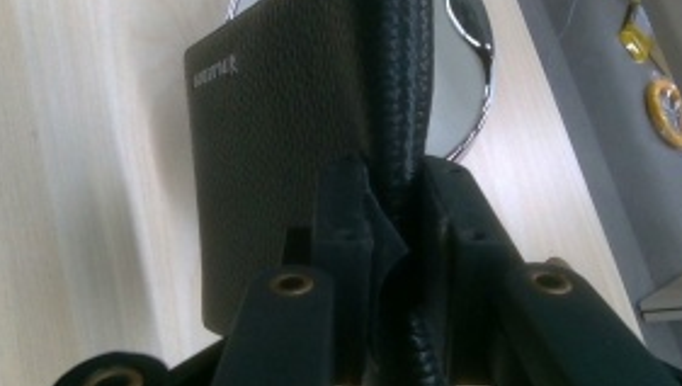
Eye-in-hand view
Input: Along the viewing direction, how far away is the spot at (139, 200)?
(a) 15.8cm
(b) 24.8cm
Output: b
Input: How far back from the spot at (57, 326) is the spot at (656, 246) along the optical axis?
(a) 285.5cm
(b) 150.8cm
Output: b
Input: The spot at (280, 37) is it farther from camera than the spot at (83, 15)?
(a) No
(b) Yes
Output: a
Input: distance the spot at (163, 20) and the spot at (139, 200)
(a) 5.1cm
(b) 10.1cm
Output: b
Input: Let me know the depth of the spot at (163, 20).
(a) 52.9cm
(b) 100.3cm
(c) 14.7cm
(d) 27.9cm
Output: d
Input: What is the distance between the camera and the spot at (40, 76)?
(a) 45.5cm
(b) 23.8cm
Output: b
